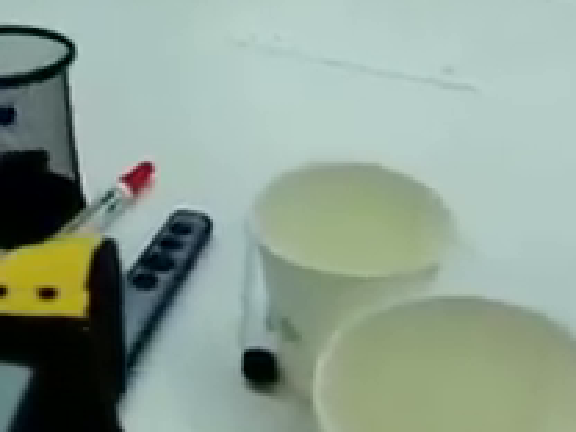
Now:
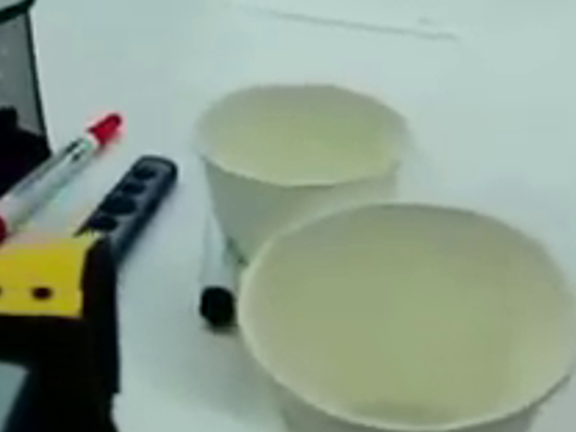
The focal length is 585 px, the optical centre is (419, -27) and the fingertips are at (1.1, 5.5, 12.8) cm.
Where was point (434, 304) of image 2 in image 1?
[476, 386]
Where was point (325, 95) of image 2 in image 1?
[368, 175]
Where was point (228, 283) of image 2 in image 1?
[272, 348]
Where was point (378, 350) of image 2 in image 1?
[421, 423]
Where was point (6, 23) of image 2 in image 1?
[47, 81]
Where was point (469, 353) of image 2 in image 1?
out of view
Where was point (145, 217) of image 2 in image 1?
[183, 274]
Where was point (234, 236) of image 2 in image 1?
[285, 314]
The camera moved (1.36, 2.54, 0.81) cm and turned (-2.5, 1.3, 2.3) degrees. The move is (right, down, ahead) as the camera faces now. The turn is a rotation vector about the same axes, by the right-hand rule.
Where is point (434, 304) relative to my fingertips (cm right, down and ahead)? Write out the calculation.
Same point in image 1: (476, 386)
Lens distortion: too large to triangulate
Depth ≈ 13.6 cm
Right of the camera ≈ 0.4 cm
Down from the camera ≈ 8.7 cm
From the fingertips = (right, down, depth) - fingertips = (0.4, 8.7, 13.6) - (1.1, 5.5, 12.8) = (-0.7, 3.2, 0.8) cm
If I closed now, would that point be between the fingertips? no
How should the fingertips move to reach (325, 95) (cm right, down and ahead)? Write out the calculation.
Same point in image 1: (368, 175)
Lens distortion: too large to triangulate
Depth ≈ 21.5 cm
Right of the camera = (x - centre x) * depth / focal length = (325 - 419) * 21.5 / 585 = -3.5 cm
Down from the camera = (y - centre y) * depth / focal length = (95 - (-27)) * 21.5 / 585 = 4.5 cm
From the fingertips = (right, down, depth) - fingertips = (-3.5, 4.5, 21.5) - (1.1, 5.5, 12.8) = (-4.6, -1.0, 8.7) cm
If I closed now, would that point be between the fingertips? no
